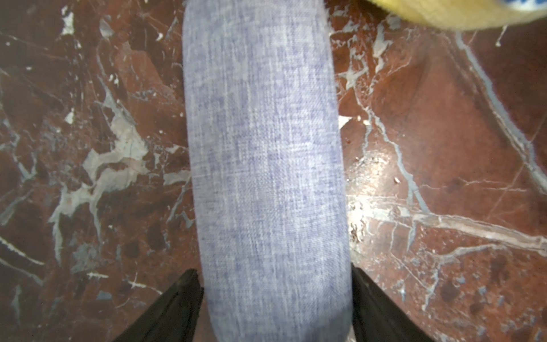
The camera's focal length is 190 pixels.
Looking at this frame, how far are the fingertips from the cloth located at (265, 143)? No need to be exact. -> I'd put it at 7 cm.
